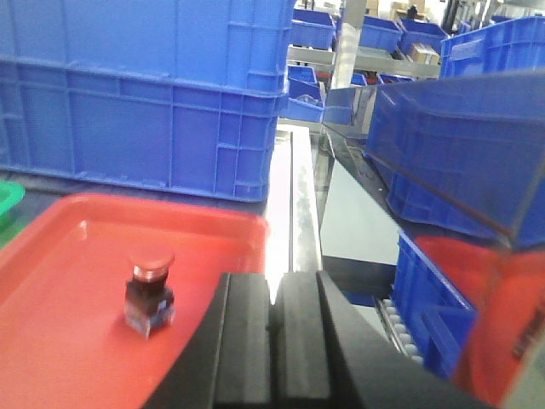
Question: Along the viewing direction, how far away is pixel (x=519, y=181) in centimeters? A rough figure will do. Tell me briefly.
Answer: 16 centimeters or so.

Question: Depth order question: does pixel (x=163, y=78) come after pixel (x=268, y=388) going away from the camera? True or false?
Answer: True

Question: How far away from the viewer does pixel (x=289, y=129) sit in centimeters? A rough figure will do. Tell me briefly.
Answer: Looks like 91 centimeters.

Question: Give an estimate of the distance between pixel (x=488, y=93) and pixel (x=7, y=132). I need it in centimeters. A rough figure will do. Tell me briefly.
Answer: roughly 59 centimeters

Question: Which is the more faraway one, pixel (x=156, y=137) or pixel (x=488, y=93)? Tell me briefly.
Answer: That's pixel (x=156, y=137).

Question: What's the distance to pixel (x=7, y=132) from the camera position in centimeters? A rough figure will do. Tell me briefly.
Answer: Looks like 57 centimeters.

